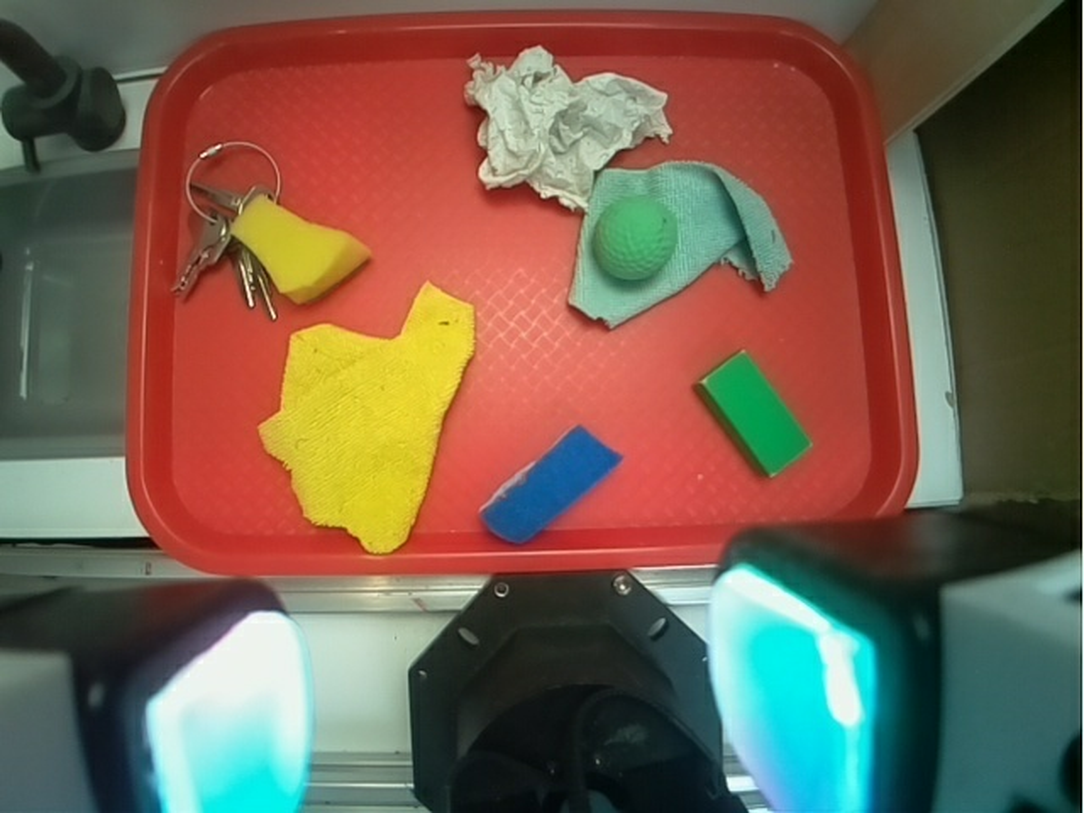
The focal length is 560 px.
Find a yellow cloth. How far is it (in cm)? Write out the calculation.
Position in the image: (368, 407)
Edges: (283, 376), (441, 433)
Apparent span = √((441 - 283)² + (433 - 376)²) = 168 px
Physical span ≈ 8.9 cm
Depth = focal length × physical span / apparent span = 560 × 8.9 / 168 = 29.7 cm
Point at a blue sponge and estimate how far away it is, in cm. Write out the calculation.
Position in the image: (551, 481)
Edges: (493, 532), (602, 443)
Apparent span = √((602 - 493)² + (532 - 443)²) = 141 px
Physical span ≈ 7.0 cm
Depth = focal length × physical span / apparent span = 560 × 7.0 / 141 = 27.8 cm
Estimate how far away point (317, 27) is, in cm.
29.4
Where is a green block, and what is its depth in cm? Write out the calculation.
Position in the image: (752, 414)
Edges: (718, 365), (789, 464)
Apparent span = √((789 - 718)² + (464 - 365)²) = 122 px
Physical span ≈ 6.2 cm
Depth = focal length × physical span / apparent span = 560 × 6.2 / 122 = 28.5 cm
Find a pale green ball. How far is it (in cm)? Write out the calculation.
Position in the image: (632, 234)
Edges: (615, 278), (654, 201)
Apparent span = √((654 - 615)² + (278 - 201)²) = 86 px
Physical span ≈ 3.9 cm
Depth = focal length × physical span / apparent span = 560 × 3.9 / 86 = 25.4 cm
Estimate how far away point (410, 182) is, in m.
0.300
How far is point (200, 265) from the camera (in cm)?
29.6
